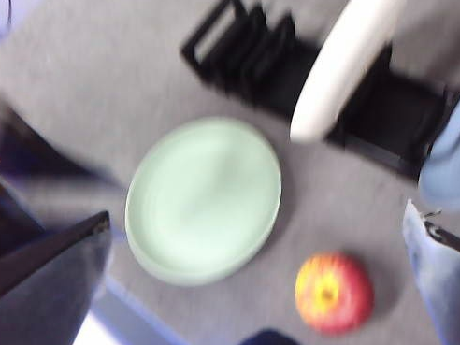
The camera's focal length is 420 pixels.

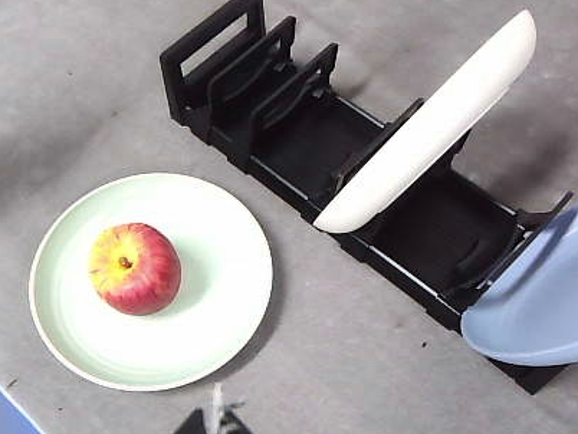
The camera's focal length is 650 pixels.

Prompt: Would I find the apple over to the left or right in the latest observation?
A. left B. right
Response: A

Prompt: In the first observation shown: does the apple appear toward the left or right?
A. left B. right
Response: B

